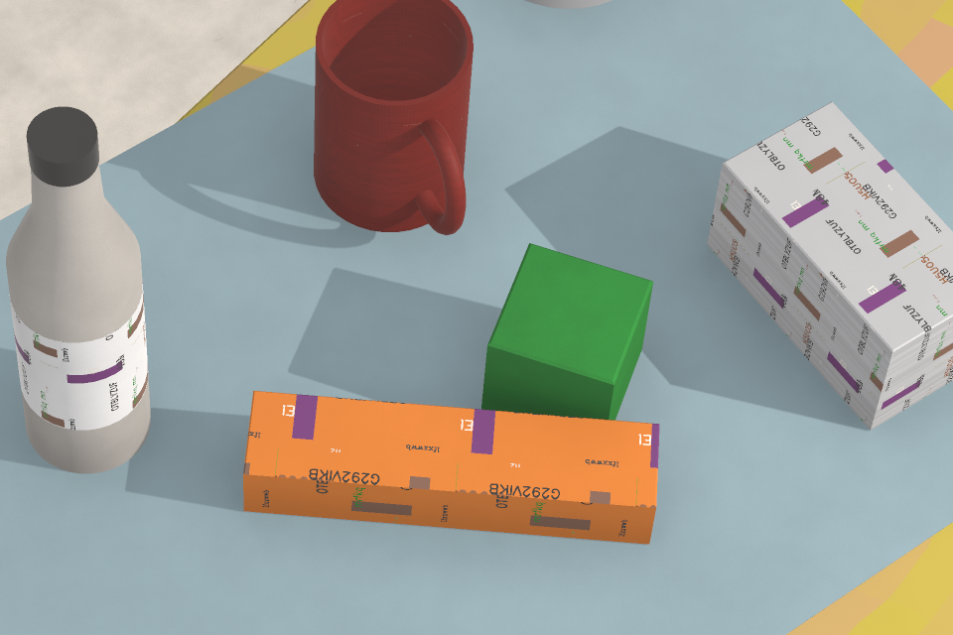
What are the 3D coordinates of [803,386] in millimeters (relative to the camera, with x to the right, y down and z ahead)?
(161, 34, 1630)

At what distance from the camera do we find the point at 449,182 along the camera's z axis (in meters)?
1.59

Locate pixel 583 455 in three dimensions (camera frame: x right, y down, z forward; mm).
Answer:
(50, 65, 1559)

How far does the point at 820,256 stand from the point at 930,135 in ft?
0.54

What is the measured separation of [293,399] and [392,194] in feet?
0.43

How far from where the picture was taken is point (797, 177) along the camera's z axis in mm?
1610

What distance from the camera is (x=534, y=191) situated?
168.6 cm

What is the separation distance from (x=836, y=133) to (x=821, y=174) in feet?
0.09

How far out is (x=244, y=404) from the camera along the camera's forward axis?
160.8cm

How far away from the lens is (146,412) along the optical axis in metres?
1.58

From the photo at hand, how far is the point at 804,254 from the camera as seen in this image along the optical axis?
1586mm

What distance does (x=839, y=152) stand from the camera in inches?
63.78

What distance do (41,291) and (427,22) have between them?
277 mm

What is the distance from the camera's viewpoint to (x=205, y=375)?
1.62 metres

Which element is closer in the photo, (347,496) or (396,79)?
(347,496)

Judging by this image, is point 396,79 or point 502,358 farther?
point 396,79

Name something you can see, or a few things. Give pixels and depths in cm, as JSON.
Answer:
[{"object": "mug", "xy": [386, 140], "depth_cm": 160.3}, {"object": "cube", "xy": [566, 337], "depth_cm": 156.3}]
